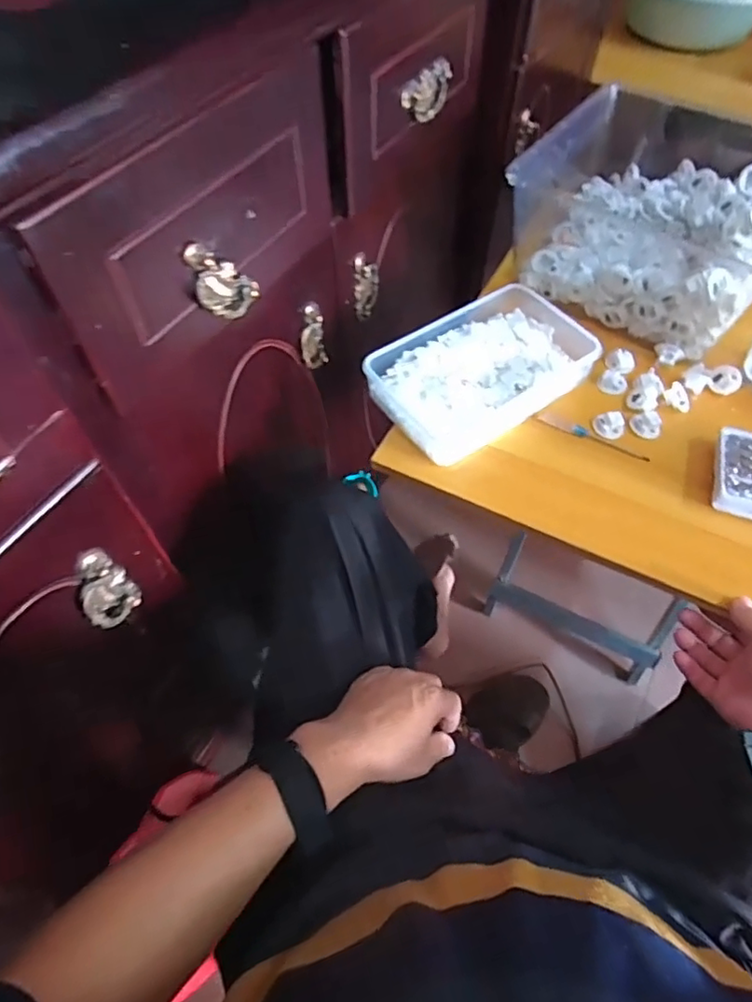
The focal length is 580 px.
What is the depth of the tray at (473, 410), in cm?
65.8
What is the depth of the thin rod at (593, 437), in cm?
64.0
